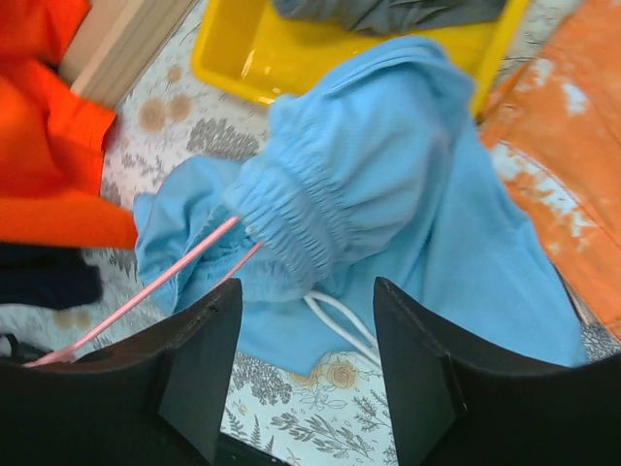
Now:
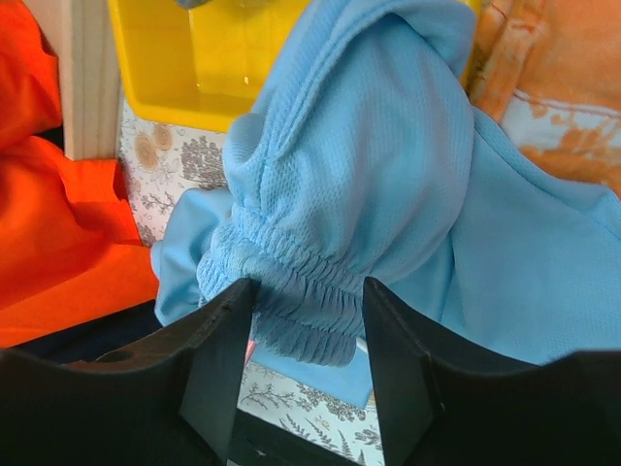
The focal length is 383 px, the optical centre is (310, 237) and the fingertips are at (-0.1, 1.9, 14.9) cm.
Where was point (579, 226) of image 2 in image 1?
[509, 237]
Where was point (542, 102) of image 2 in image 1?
[513, 148]
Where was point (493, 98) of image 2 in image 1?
[488, 139]
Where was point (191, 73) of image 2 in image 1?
[243, 60]
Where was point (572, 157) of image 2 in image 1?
[516, 190]
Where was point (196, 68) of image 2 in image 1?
[247, 60]
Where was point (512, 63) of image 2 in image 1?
[501, 123]
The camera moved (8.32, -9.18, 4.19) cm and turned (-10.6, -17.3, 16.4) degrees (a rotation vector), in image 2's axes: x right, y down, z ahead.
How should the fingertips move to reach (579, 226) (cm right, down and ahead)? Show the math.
In image 1: (509, 237)
Lens distortion: small
With the camera's turn undone = (509, 237) rotated by (10.6, 17.3, -16.4) degrees = (677, 63)
Shift in y = 63 - 226 = -163 px
Pixels from centre = 63 - 237 = -174 px
Depth = (focal length · move down - pixels from centre · move ahead) / shift = (383 · (-9.18) - (-174) · 4.19) / (-163) = (-3515.94 - (-729.06)) / (-163) = -2786.88 / (-163) = 17.1 cm
Right of the camera ≈ 12.2 cm
Down from the camera ≈ -0.5 cm
From the fingertips = (right, down, depth) - fingertips = (12.2, -0.5, 17.1) - (-0.1, 1.9, 14.9) = (12.3, -2.4, 2.2) cm
If I closed now, would that point be between the fingertips? no
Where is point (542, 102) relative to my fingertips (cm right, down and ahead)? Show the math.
In image 1: (513, 148)
Lens distortion: small
With the camera's turn undone = (513, 148) rotated by (10.6, 17.3, -16.4) degrees = (663, -60)
Shift in y = -60 - 102 = -162 px
Pixels from centre = -60 - 237 = -297 px
Depth = (focal length · move down - pixels from centre · move ahead) / shift = (383 · (-9.18) - (-297) · 4.19) / (-162) = (-3515.94 - (-1244.43)) / (-162) = -2271.51 / (-162) = 14.0 cm
Right of the camera ≈ 8.6 cm
Down from the camera ≈ -5.0 cm
From the fingertips = (right, down, depth) - fingertips = (8.6, -5.0, 14.0) - (-0.1, 1.9, 14.9) = (8.7, -6.9, -0.9) cm
If I closed now, would that point be between the fingertips? no
